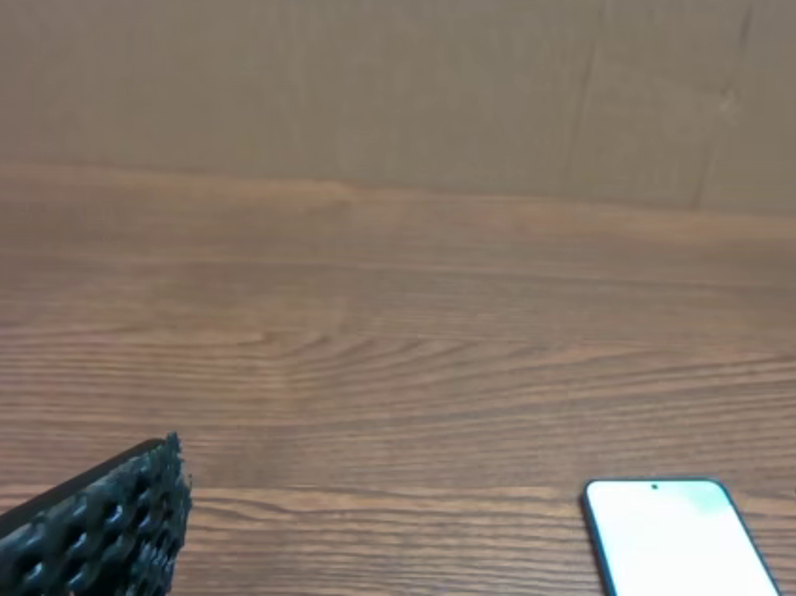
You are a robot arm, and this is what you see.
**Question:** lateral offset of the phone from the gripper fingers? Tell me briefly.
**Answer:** 9.0 cm to the right, roughly.

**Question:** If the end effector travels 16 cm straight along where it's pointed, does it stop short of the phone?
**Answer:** No.

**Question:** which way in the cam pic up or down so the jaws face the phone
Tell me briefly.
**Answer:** Camera frame says down.

